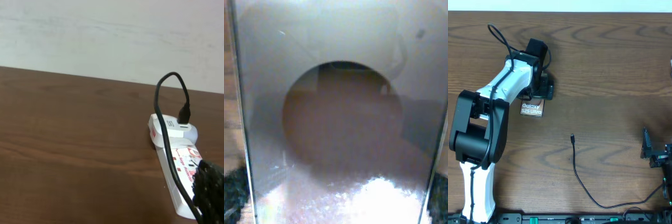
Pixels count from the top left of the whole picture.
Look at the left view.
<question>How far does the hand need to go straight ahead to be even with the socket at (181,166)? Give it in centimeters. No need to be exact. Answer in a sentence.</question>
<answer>Looking down the gripper's axis, the fingertips are behind the socket at (181,166) by 16 centimeters.</answer>
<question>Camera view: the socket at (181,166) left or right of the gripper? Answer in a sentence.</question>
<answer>Relative to the end effector, the socket at (181,166) falls on the right.</answer>
